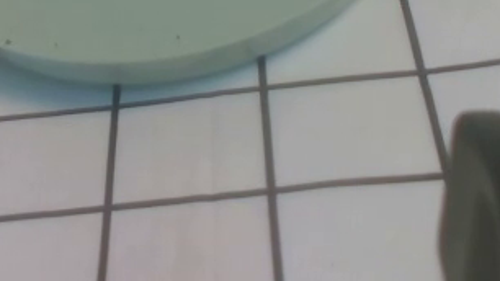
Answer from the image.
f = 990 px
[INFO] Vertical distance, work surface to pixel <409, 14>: 0.0 in
